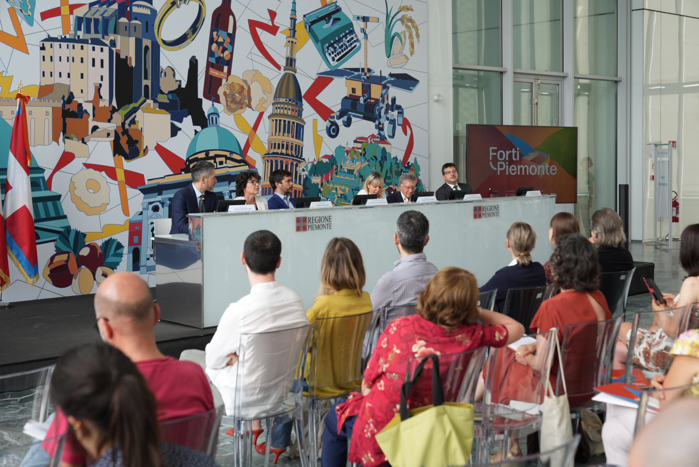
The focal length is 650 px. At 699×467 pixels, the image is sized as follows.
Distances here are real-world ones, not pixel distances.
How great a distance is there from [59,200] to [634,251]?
30.2ft

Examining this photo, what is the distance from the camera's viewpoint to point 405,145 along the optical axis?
9.61 meters

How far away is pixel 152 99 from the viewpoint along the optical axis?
7160 mm

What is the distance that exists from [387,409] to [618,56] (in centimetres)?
1255

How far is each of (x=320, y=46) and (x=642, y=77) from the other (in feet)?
24.1

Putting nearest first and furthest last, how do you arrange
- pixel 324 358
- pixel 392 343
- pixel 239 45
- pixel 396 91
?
pixel 392 343 → pixel 324 358 → pixel 239 45 → pixel 396 91

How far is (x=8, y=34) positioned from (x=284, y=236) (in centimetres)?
343

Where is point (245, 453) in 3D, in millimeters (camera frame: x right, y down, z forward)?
(-430, 907, 2662)

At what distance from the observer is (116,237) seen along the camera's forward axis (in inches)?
276

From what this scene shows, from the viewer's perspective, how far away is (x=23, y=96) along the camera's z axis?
5.91 metres

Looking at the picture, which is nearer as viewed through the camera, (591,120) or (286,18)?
(286,18)

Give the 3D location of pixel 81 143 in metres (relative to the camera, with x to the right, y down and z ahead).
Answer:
(-2.76, -0.93, 6.67)

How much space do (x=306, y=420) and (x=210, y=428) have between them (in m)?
1.71

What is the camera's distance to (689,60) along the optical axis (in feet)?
43.0

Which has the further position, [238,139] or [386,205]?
[238,139]

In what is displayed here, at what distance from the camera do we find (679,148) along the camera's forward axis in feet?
42.9

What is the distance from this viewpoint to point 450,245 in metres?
6.79

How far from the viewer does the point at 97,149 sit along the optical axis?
678cm

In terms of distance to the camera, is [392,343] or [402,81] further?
[402,81]

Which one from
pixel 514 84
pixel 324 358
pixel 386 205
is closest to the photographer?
pixel 324 358

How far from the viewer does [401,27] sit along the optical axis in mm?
9516

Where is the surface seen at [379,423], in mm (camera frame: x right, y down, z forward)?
(97, 621, 2119)

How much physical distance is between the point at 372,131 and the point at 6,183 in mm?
4850
